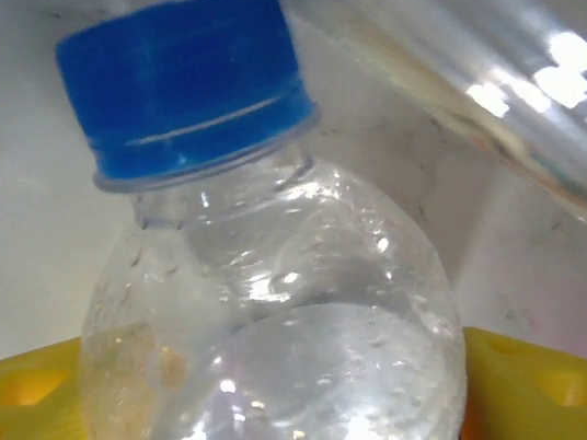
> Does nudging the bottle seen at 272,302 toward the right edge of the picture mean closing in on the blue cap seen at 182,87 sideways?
no
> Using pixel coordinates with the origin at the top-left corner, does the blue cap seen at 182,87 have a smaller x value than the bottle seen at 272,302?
yes
